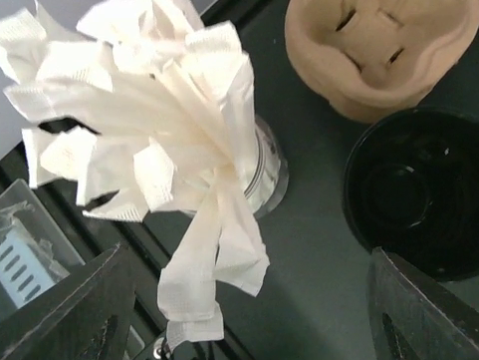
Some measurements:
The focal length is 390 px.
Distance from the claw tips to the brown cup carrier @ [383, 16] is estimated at 0.237 m.
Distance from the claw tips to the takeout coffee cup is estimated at 0.220 m.
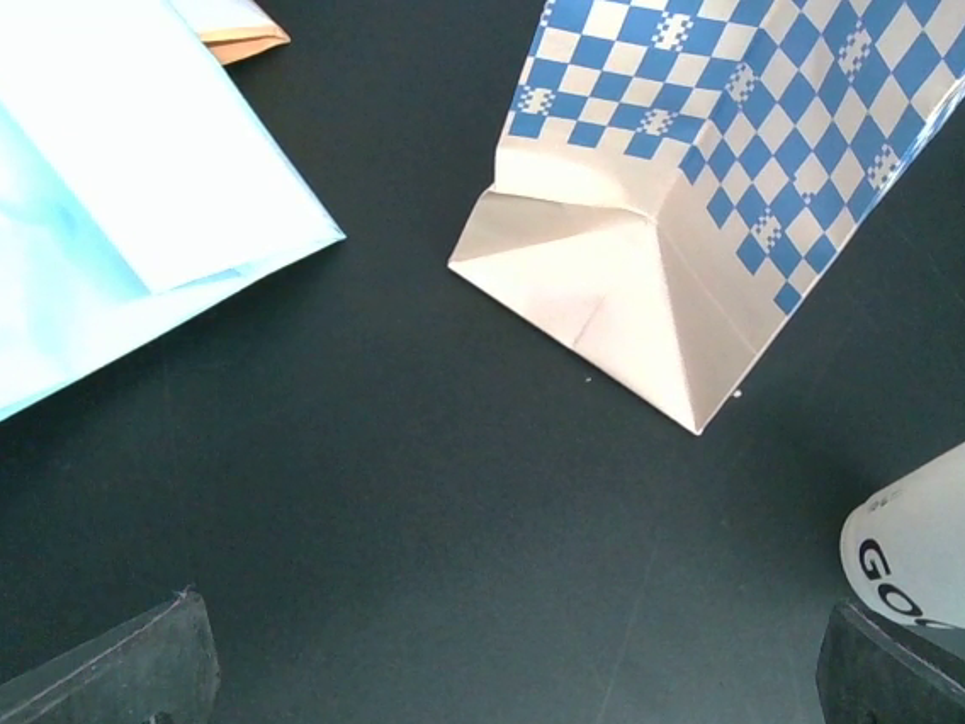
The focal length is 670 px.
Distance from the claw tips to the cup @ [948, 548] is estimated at 0.223 m.
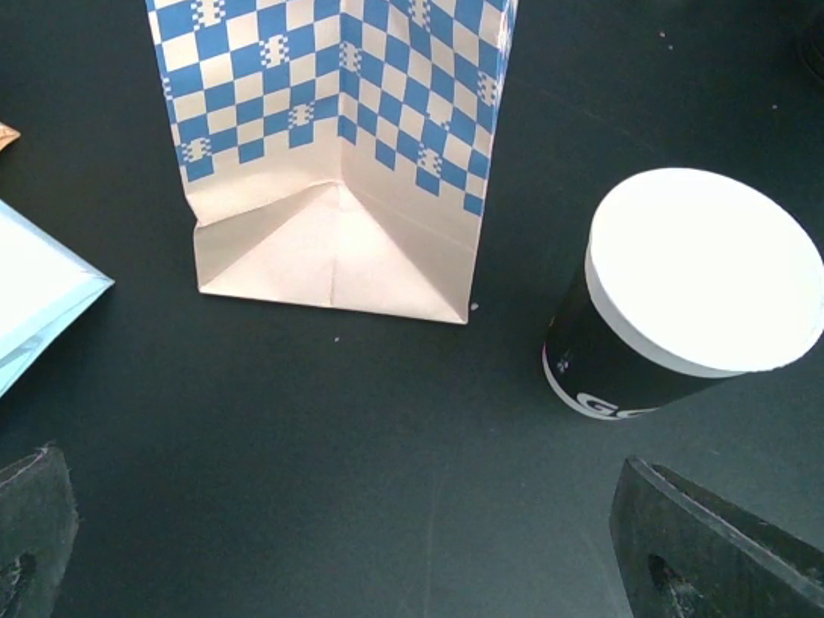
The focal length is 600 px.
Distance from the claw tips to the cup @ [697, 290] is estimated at 0.184 m.
